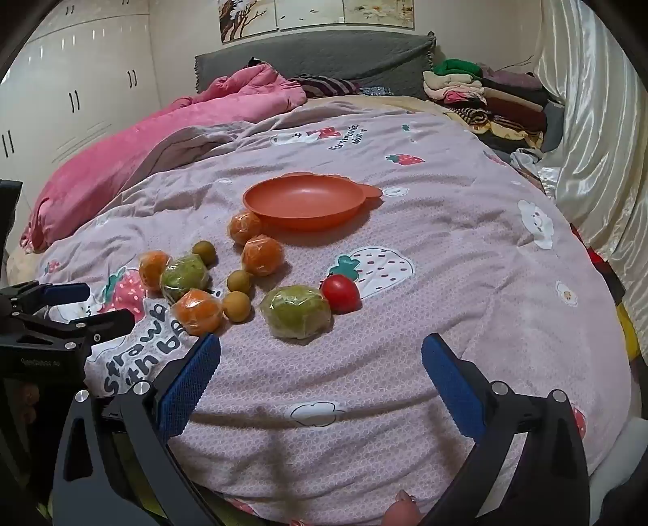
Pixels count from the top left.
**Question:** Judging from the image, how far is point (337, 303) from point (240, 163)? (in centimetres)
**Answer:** 34.2 centimetres

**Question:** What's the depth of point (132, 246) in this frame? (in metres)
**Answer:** 0.265 metres

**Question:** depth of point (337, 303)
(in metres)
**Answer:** 0.192 metres

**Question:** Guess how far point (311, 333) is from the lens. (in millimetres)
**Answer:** 175 millimetres

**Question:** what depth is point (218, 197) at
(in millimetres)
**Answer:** 330 millimetres

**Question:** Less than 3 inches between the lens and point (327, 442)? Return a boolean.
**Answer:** false

